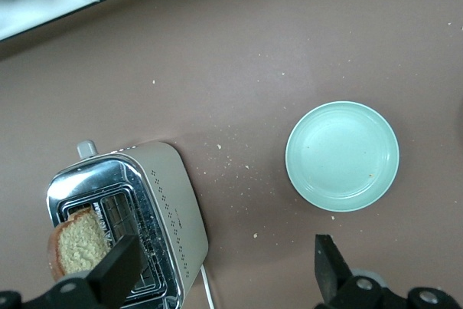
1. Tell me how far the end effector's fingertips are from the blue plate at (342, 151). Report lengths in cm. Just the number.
41.9
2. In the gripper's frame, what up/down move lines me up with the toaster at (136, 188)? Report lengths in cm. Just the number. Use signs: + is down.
3.8
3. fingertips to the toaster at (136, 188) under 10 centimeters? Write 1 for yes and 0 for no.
0
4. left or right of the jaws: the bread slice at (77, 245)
left
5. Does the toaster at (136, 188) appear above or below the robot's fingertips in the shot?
above
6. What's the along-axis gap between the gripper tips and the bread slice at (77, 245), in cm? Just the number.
21.3
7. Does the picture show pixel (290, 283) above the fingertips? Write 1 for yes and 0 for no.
0
